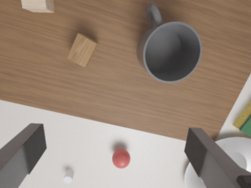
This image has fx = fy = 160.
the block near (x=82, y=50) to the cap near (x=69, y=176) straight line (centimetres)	29.1
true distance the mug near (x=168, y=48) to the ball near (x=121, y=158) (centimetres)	24.7
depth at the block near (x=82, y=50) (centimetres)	26.3
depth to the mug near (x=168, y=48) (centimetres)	30.7
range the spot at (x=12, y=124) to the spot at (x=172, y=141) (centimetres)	36.1
